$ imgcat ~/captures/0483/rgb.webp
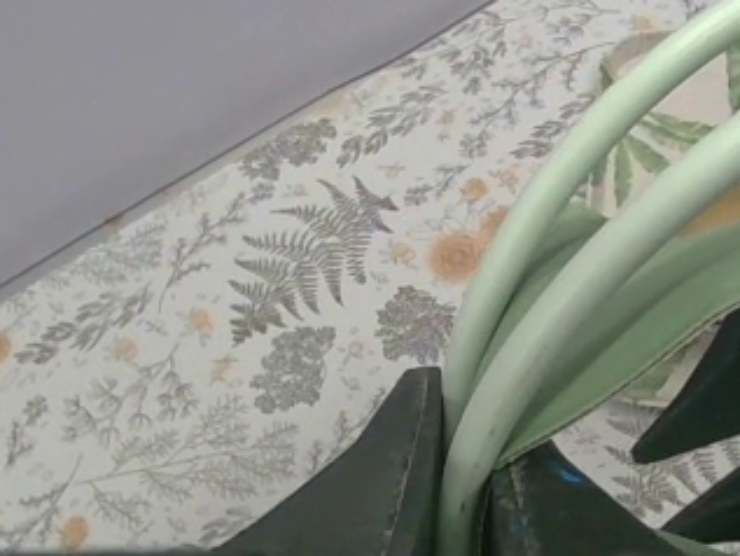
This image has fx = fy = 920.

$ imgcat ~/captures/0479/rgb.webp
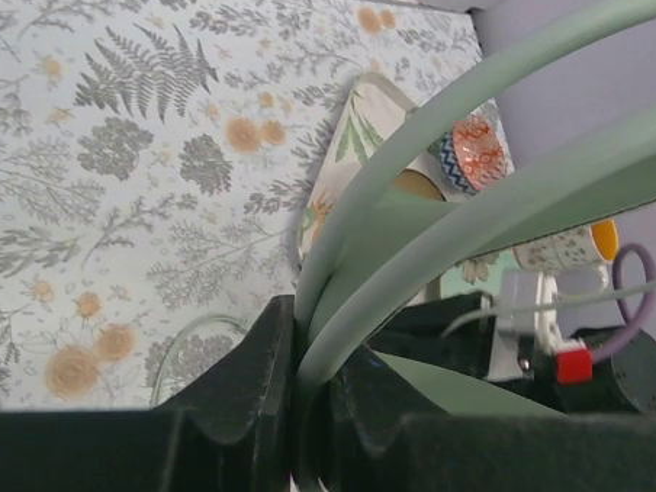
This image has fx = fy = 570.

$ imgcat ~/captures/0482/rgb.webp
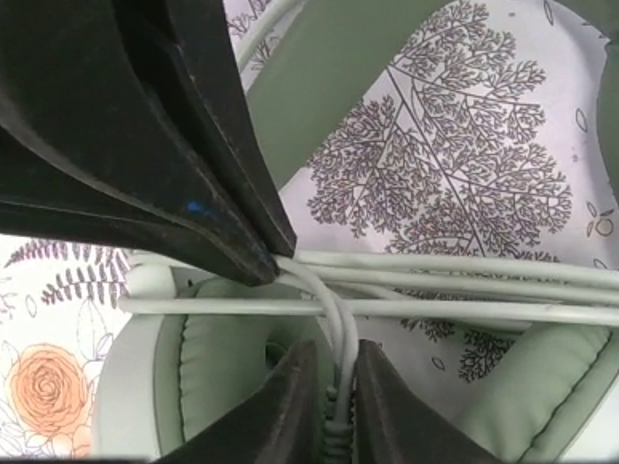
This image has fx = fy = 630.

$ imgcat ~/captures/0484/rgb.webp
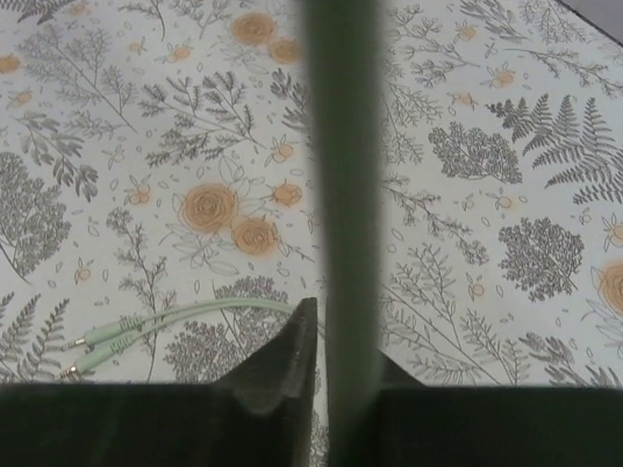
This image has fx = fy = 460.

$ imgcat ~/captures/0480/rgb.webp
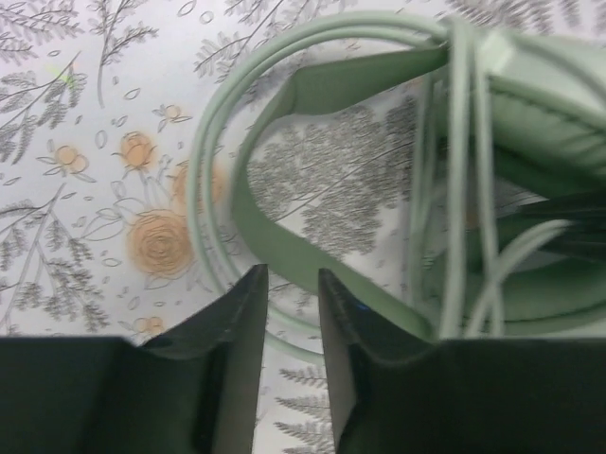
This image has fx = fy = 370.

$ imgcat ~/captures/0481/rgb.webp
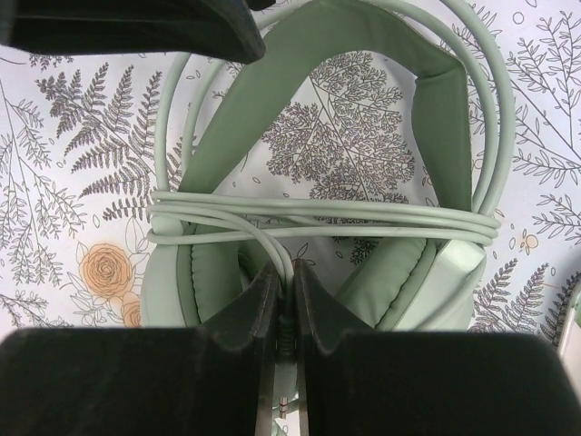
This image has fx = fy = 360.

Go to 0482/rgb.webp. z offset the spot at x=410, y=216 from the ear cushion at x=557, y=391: 9.2 cm
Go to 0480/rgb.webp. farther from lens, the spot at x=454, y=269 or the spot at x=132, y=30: the spot at x=132, y=30
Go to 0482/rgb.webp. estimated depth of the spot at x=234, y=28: 23.8 cm
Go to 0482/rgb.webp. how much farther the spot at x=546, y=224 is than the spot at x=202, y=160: 8.4 cm
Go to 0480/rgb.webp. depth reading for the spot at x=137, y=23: 20.1 cm
